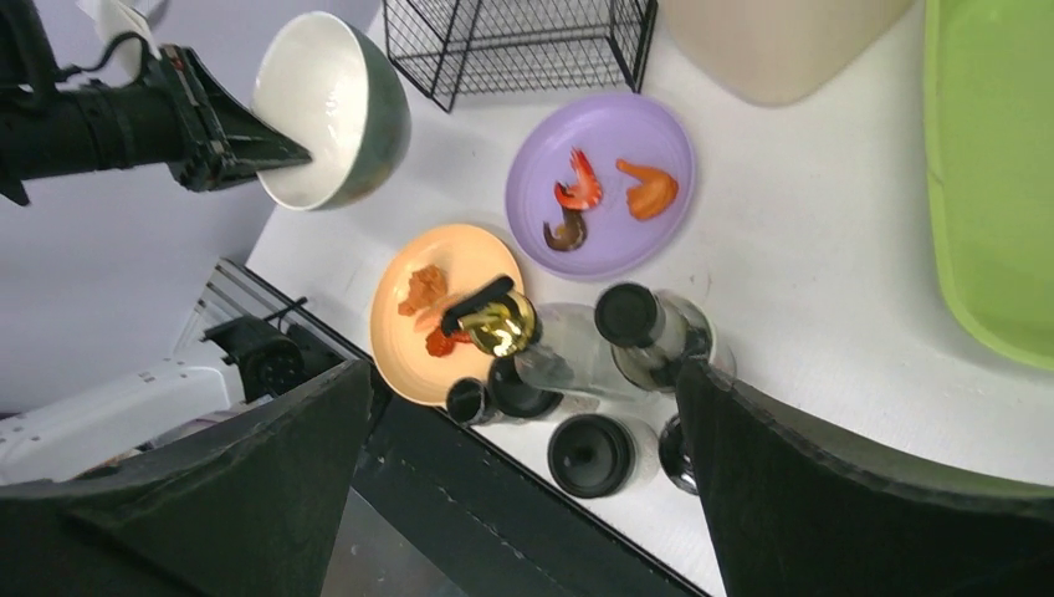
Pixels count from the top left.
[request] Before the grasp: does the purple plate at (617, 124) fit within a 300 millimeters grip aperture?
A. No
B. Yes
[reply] B. Yes
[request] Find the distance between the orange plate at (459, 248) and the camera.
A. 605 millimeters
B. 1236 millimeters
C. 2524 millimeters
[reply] A. 605 millimeters
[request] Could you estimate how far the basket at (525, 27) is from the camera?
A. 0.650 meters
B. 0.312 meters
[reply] A. 0.650 meters
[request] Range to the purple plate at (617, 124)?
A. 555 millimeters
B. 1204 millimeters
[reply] A. 555 millimeters
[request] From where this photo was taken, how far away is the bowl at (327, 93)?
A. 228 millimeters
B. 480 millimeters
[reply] B. 480 millimeters
